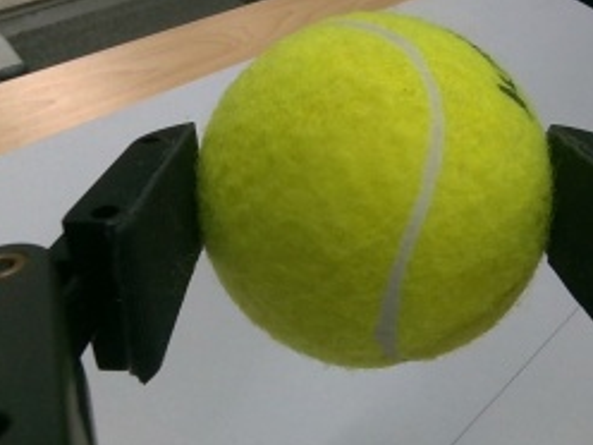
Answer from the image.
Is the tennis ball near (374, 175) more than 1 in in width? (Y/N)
Y
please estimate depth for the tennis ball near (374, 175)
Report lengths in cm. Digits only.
6.6
